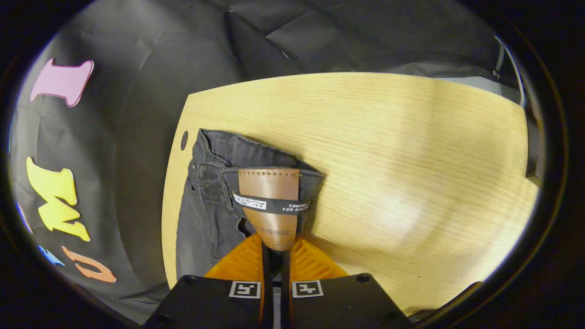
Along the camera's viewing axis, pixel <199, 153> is 10.9 inches out.
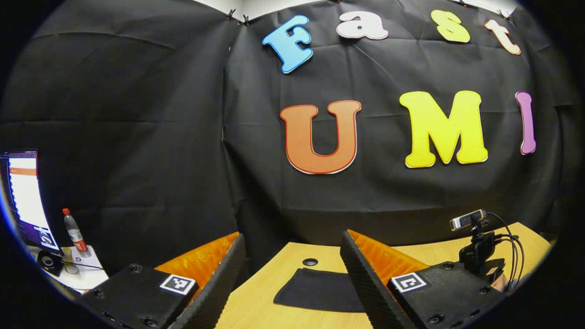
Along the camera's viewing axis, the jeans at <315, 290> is 15.9 inches out.
